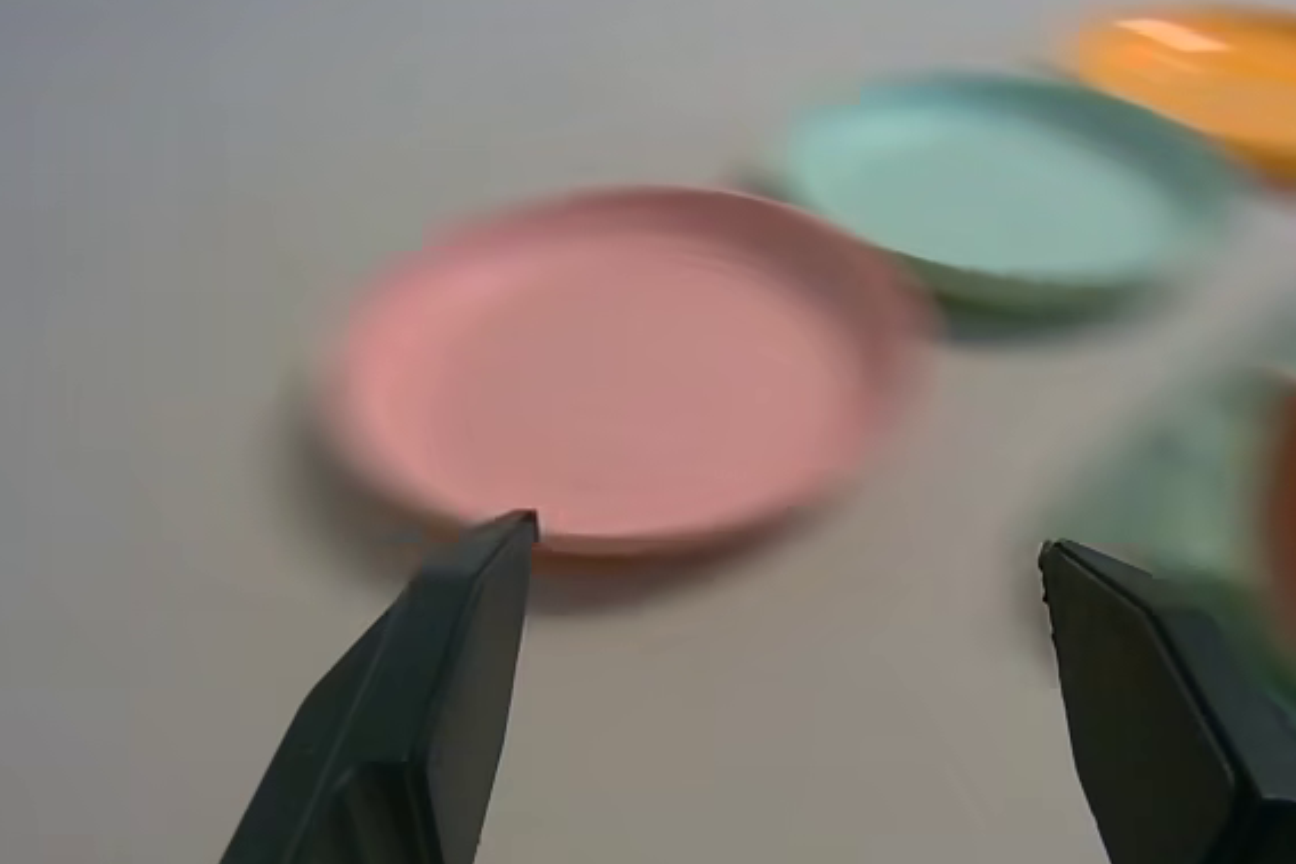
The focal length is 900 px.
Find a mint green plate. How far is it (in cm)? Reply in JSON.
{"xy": [1030, 192], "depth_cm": 38.5}
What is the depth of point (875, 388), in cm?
27.5
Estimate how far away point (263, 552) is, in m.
0.280
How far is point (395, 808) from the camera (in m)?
0.081
